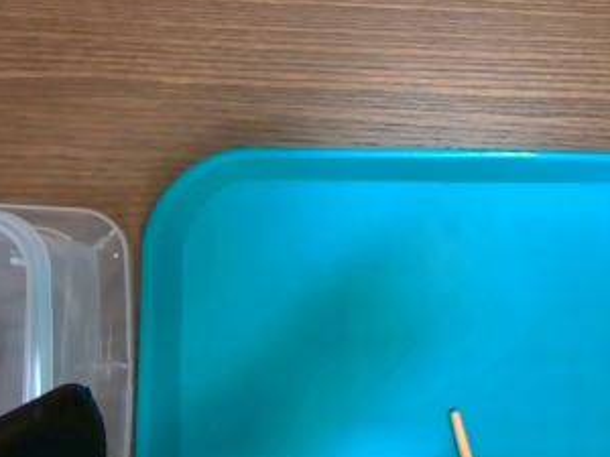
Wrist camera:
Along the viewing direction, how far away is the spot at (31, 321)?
The distance between the lens and the spot at (31, 321) is 21.8 cm.

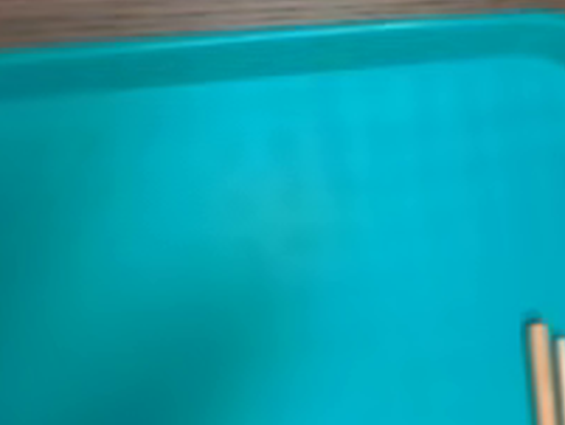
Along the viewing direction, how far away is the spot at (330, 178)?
The distance between the lens and the spot at (330, 178) is 32.9 cm.

